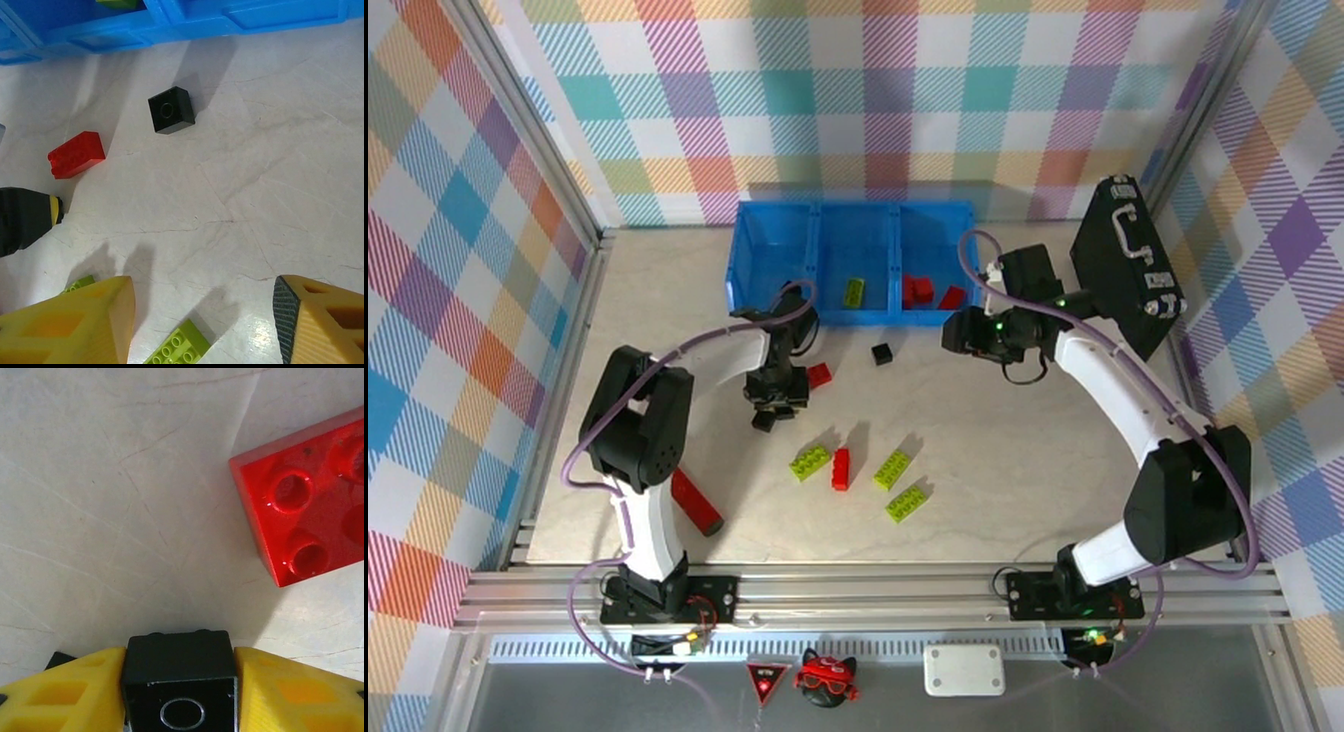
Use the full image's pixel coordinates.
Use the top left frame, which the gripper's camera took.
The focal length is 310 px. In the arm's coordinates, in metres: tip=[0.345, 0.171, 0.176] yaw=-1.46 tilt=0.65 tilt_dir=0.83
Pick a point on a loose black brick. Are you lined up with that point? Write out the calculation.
Loose black brick: pixel (171, 109)
Where the gripper would land if it went straight down: (299, 223)
Gap right in the picture ≈ -0.099 m
Gap up in the picture ≈ 0.095 m
Picture right, in the arm's axes = (cos(yaw), sin(yaw)) = (cos(-1.46), sin(-1.46)) = (0.111, -0.994)
Picture up, in the arm's axes = (-sin(yaw), cos(yaw)) = (0.994, 0.111)
Move = gap right × picture right + gap up × picture up = -0.099 × (0.111, -0.994) + 0.095 × (0.994, 0.111) = (0.083, 0.109) m
Target = tip + move = (0.345, 0.171) + (0.083, 0.109) = (0.428, 0.280) m
Distance to move = √(0.083² + 0.109²) = 0.137 m
Lined up (within 0.02 m)? 0.137 ≥ 0.02, so no
